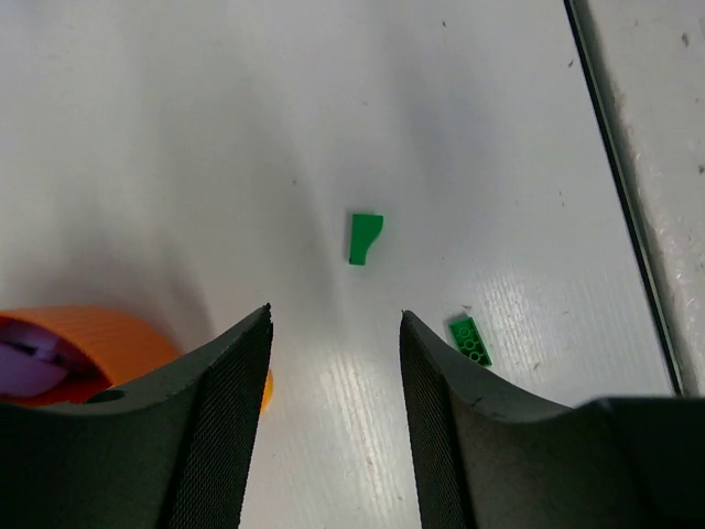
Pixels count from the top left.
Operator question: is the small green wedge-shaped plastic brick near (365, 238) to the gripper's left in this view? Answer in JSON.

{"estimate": false}

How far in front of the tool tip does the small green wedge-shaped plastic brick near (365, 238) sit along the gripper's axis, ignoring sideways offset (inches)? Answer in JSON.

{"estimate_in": 4.0}

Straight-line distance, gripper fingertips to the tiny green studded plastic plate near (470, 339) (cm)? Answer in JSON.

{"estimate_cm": 14.7}

